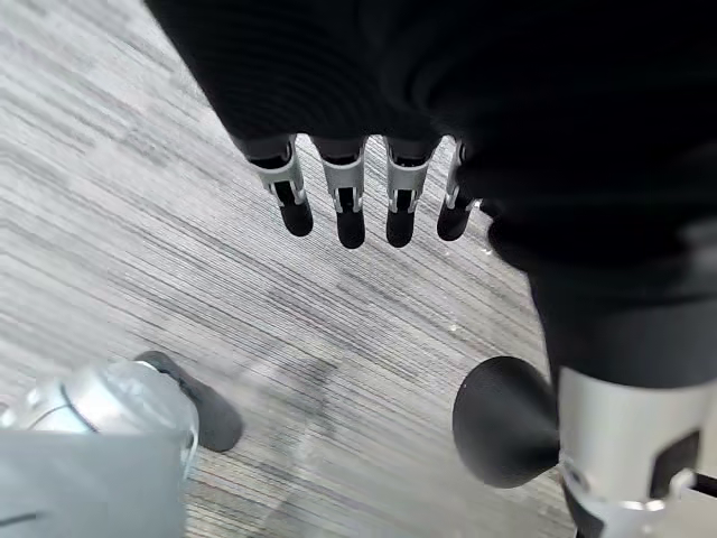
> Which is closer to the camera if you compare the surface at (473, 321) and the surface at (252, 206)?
The surface at (252, 206)
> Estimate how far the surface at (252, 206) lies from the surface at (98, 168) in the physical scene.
0.192 m
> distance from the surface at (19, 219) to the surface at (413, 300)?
0.532 m
